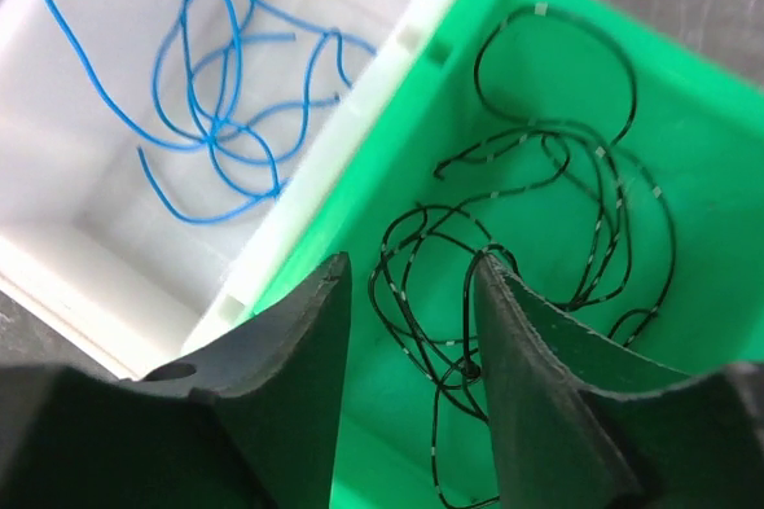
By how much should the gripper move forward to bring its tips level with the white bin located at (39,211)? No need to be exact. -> 2in
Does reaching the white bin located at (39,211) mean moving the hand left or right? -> Left
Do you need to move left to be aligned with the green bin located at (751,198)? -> No
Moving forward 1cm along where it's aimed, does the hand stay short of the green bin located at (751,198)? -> Yes
